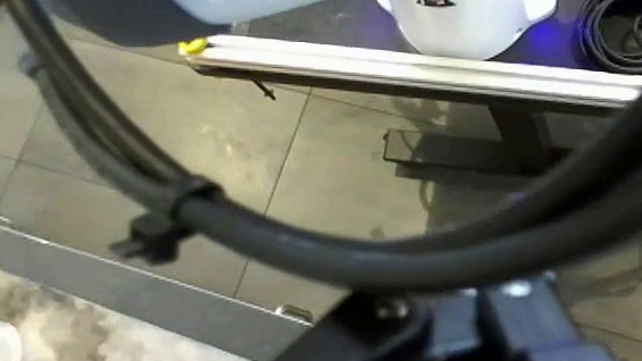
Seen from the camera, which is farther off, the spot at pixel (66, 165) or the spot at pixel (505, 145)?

The spot at pixel (66, 165)

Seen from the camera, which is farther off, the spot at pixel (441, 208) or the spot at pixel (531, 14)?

The spot at pixel (441, 208)

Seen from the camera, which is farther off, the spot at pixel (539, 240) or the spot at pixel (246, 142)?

The spot at pixel (246, 142)

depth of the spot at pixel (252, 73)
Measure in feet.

Approximately 2.8 ft

